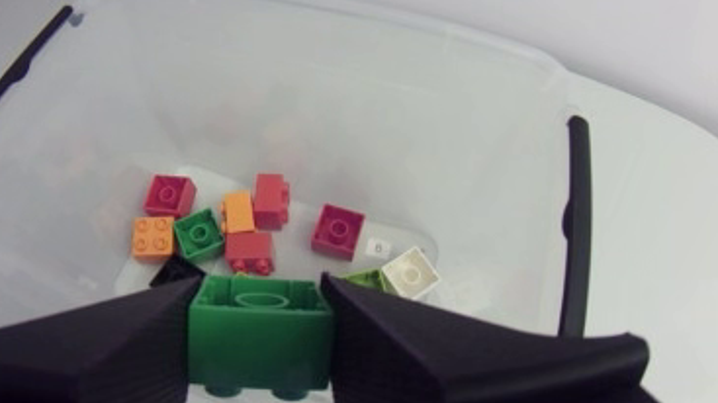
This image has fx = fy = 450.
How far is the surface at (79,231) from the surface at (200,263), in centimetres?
9.1
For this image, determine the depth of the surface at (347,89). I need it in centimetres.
24.7
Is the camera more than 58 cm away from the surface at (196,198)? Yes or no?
no
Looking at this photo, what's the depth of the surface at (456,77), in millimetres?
222
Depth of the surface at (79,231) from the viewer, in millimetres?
252
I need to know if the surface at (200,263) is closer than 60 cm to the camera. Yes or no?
yes
